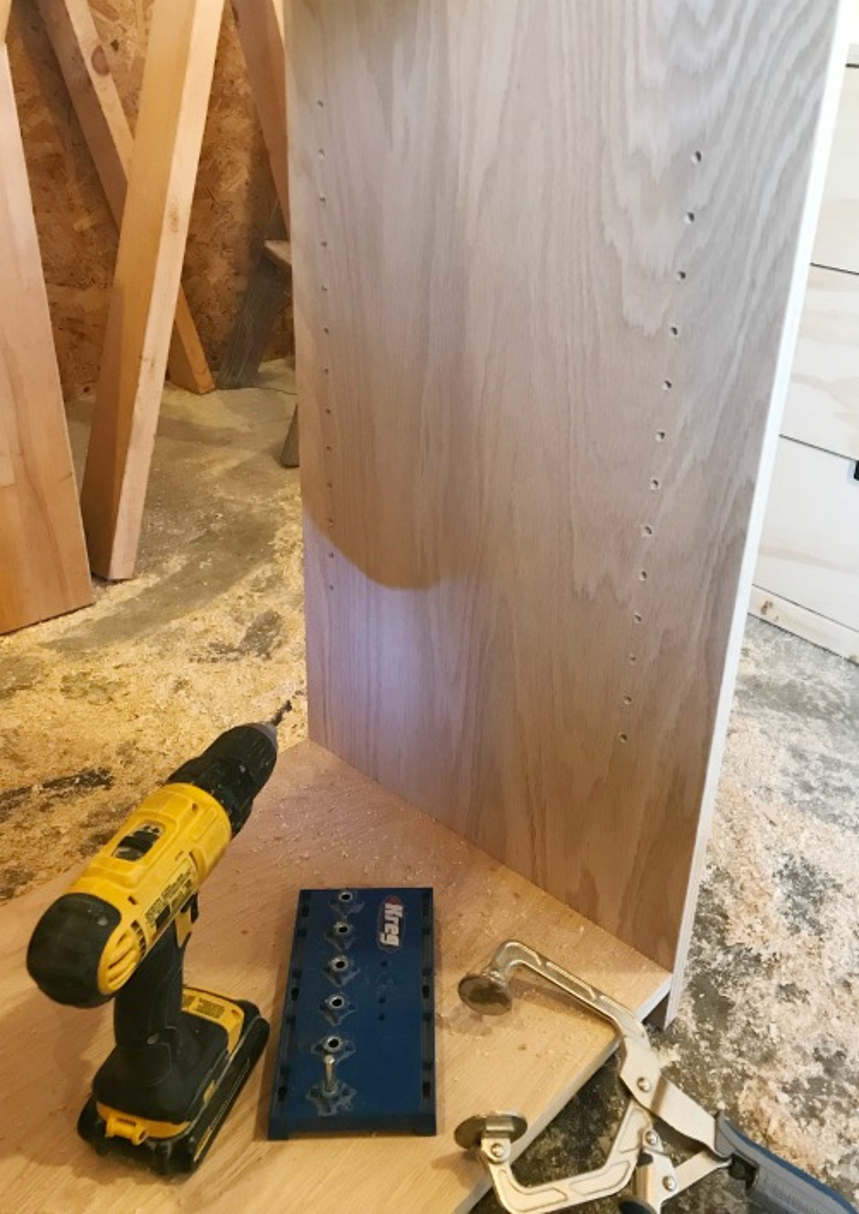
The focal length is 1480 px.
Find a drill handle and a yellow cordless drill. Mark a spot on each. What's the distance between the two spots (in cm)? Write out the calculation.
Drill handle: pixel (153, 1001), depth ≈ 74.7 cm
Yellow cordless drill: pixel (148, 957), depth ≈ 72.9 cm
Gap in the image plane ≈ 2.7 cm
Depth gap = 74.7 − 72.9 = 1.8 cm
Distance = √(gap in the image plane² + depth gap²) = √(2.7² + 1.8²) = 3.2 cm
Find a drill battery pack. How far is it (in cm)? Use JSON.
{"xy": [189, 1110], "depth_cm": 76.9}
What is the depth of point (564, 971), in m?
0.875
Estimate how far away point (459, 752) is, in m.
0.959
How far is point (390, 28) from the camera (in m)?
0.780
